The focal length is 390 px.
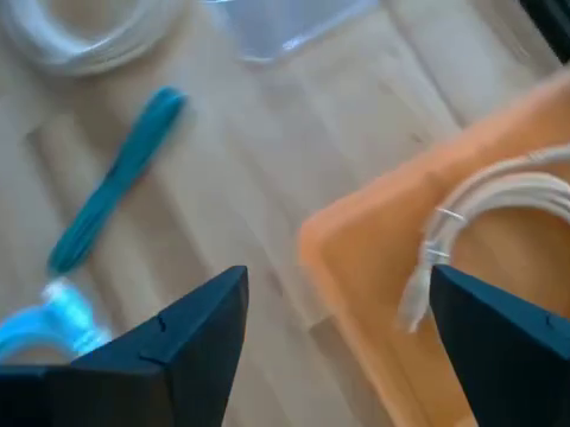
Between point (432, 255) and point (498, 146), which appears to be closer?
point (432, 255)

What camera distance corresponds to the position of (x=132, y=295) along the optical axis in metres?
0.31

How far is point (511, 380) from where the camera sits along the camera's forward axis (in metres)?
0.07

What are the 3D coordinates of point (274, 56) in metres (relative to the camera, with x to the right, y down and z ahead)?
(-0.008, -0.129, 0.316)

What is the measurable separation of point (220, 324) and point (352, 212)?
0.23 metres

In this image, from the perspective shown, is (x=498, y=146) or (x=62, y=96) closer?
(x=498, y=146)

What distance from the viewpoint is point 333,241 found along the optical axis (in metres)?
0.29

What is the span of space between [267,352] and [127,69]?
0.26 meters

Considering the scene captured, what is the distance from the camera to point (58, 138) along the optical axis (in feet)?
1.08

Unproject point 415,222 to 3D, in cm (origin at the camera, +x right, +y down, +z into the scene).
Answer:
(10.0, 0.7, 28.9)

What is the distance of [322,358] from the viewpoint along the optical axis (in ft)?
0.94

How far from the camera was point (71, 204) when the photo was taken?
0.32 metres

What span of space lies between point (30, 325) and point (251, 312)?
0.534ft

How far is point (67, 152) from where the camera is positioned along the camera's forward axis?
0.33 m

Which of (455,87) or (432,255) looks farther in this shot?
(455,87)

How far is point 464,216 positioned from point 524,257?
6.3 cm

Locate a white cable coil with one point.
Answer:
[529, 234]

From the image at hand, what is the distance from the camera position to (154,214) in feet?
1.03
